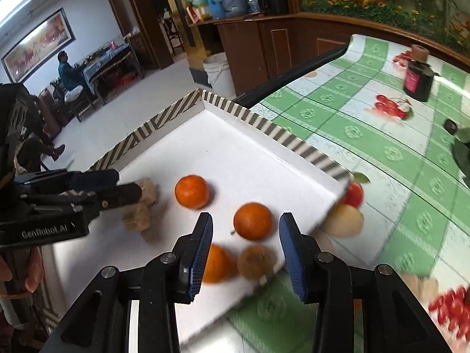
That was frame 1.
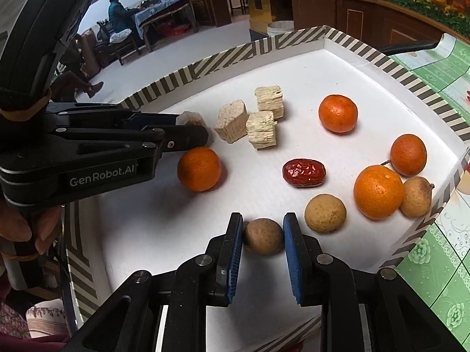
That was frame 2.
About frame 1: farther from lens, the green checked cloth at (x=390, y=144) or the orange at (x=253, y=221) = The green checked cloth.
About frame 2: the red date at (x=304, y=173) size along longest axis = 0.029m.
